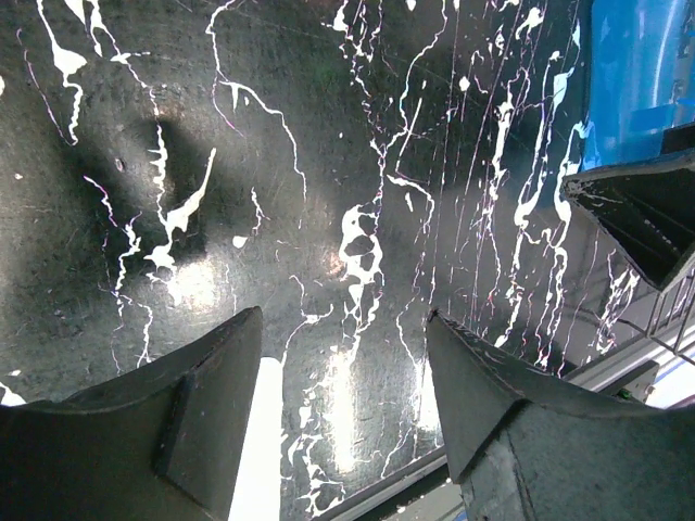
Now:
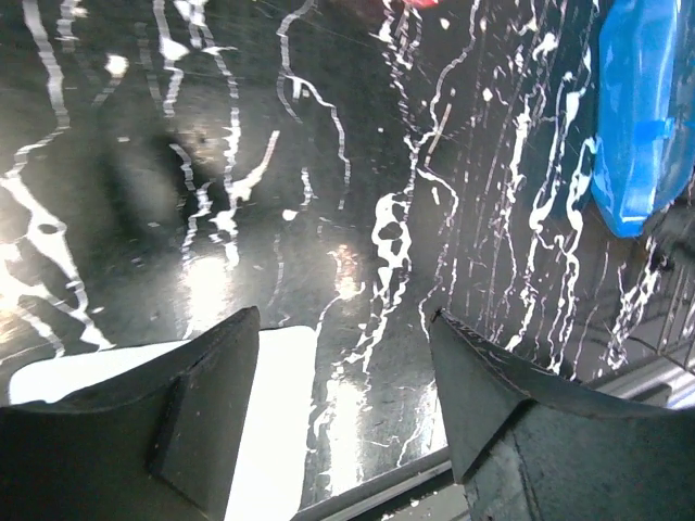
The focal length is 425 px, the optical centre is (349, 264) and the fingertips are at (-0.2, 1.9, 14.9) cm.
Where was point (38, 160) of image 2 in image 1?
out of view
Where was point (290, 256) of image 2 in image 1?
[245, 286]
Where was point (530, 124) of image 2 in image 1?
[513, 112]
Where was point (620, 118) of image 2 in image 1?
[615, 99]
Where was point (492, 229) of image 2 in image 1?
[474, 231]
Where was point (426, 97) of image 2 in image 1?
[393, 92]
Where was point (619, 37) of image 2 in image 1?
[617, 9]
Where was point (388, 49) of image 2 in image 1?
[344, 40]
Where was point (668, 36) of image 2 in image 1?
[672, 1]
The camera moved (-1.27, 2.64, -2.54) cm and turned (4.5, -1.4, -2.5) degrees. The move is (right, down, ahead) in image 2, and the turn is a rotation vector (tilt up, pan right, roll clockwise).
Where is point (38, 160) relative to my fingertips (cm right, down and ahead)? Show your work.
Match in image 1: out of view, so can't triangulate
Depth by eye ≈ 15.0 cm
Right of the camera = (x − centre x) × depth ÷ focal length = (38 − 349) × 15.0 ÷ 425 = -11.0 cm
Down from the camera = (y − centre y) × depth ÷ focal length = (160 − 264) × 15.0 ÷ 425 = -3.7 cm
Offset = (right, down, depth) − fingertips = (-11.0, -3.7, 15.0) − (-0.2, 1.9, 14.9) = (-10.8, -5.6, 0.1) cm
Between the fingers? no
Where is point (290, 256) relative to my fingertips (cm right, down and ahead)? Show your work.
Match in image 1: (245, 286)
Lens distortion: small
Corrected for the turn = (245, 286) rotated by (-4.5, 1.4, 2.5) degrees = (254, 315)
Parallax in y = 315 − 256 = 59 px
Pixels from centre = 315 − 264 = 51 px
Depth = (focal length × move down − pixels from centre × move ahead) ÷ parallax = (425 × 2.64 − 51 × (-2.54)) ÷ 59 = (1122 − (-129.54)) ÷ 59 = 1251.54 ÷ 59 = 21.2 cm
Right of the camera = (x − centre x) × depth ÷ focal length = (290 − 349) × 21.2 ÷ 425 = -2.9 cm
Down from the camera = (y − centre y) × depth ÷ focal length = (256 − 264) × 21.2 ÷ 425 = -0.4 cm
Offset = (right, down, depth) − fingertips = (-2.9, -0.4, 21.2) − (-0.2, 1.9, 14.9) = (-2.7, -2.3, 6.3) cm
Between the fingers? no
